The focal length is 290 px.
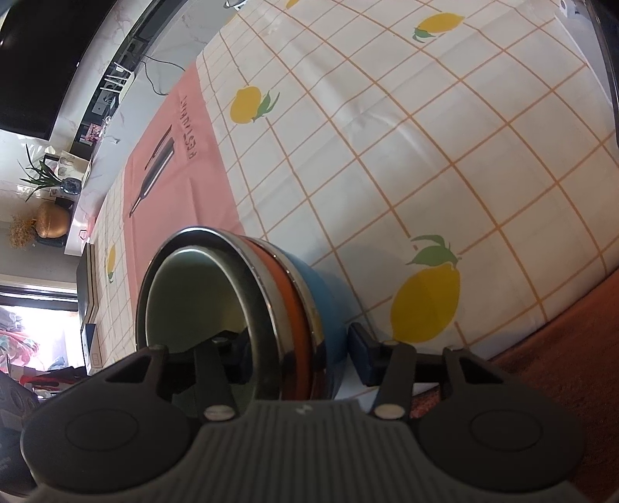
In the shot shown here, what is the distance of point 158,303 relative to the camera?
0.496ft

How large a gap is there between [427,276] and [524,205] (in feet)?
0.242

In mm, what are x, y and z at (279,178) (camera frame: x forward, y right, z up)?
(242, -22, 71)

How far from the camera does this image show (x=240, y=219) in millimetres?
265

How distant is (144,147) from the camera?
48.7 centimetres

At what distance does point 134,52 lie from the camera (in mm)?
1201

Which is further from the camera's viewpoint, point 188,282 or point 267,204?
point 267,204

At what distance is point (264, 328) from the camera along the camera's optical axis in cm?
10.3

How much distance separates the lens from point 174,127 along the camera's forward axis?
399 millimetres

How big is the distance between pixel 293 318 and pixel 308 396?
35mm

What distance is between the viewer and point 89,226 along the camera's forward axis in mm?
1794

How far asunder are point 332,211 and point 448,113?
110mm

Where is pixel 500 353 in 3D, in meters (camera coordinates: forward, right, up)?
(0.129, 0.108, -0.052)

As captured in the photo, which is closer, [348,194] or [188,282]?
[188,282]

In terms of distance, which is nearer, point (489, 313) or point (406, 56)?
point (489, 313)

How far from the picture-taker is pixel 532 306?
12.1 cm
